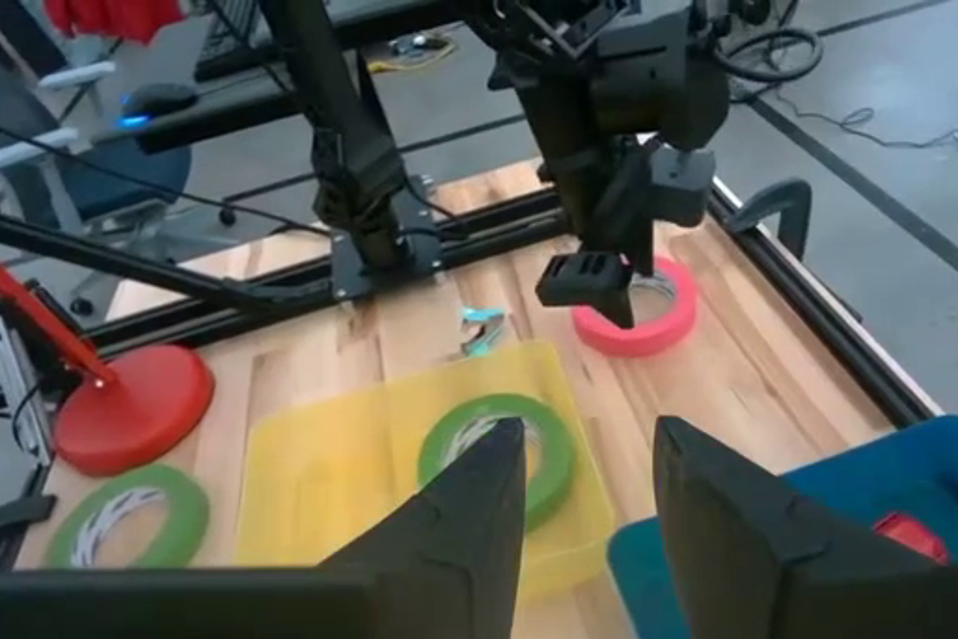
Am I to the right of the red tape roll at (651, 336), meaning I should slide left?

nope

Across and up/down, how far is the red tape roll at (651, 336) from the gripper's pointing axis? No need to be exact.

right 91 millimeters and down 132 millimeters

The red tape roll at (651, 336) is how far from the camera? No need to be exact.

around 542 millimeters

